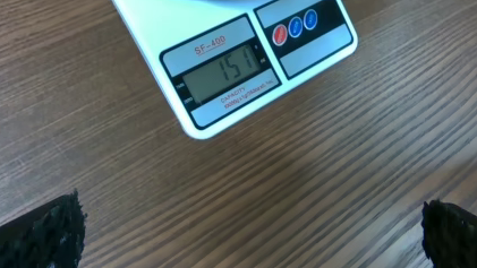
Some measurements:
Should the TCP slide left or right to align with the white scale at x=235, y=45? Answer: Left
How deep is the white scale relative to the fingertips, in the gripper's pointing direction? Answer: 16.4 centimetres
